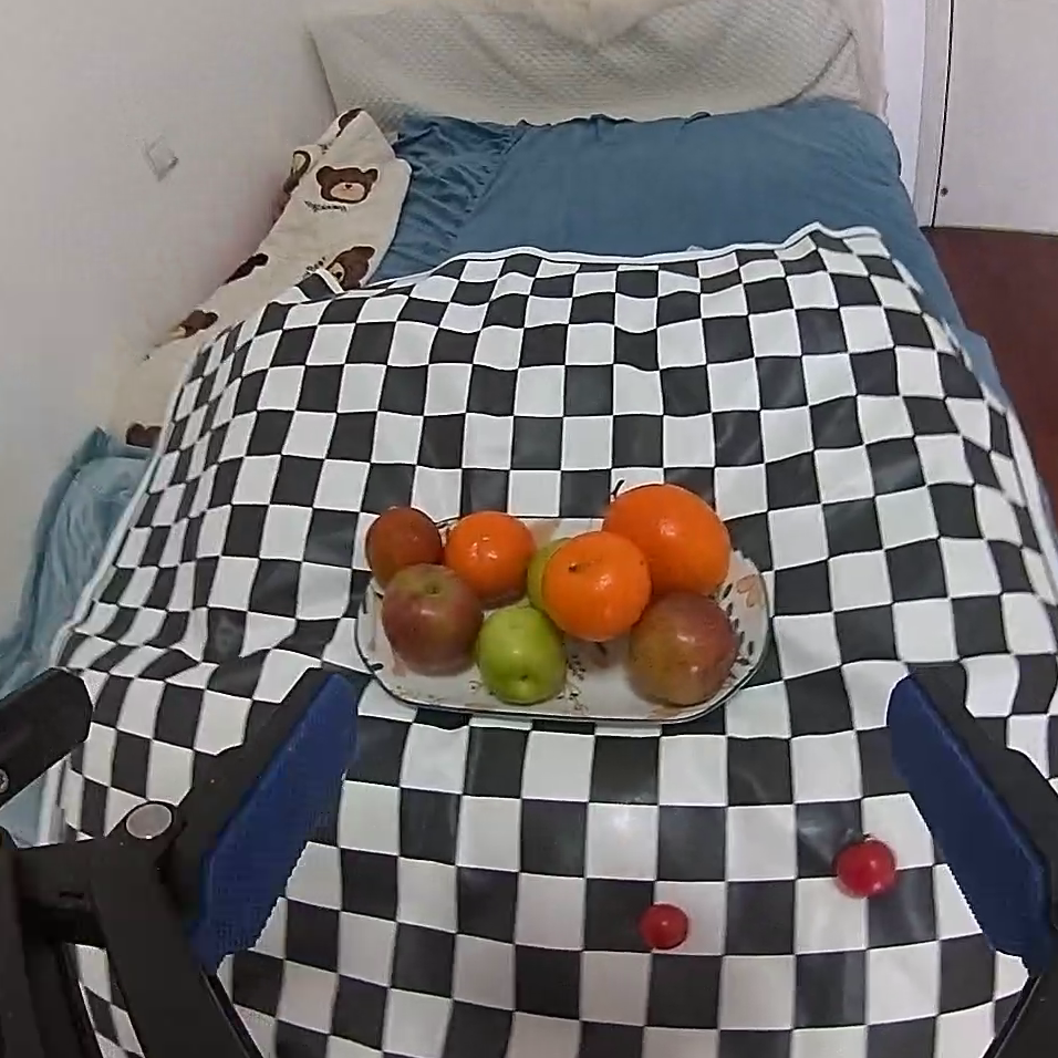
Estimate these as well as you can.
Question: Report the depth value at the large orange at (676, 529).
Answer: Approx. 417 mm

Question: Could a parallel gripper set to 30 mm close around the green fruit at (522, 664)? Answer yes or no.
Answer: No

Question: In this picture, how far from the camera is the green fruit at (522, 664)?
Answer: Approx. 386 mm

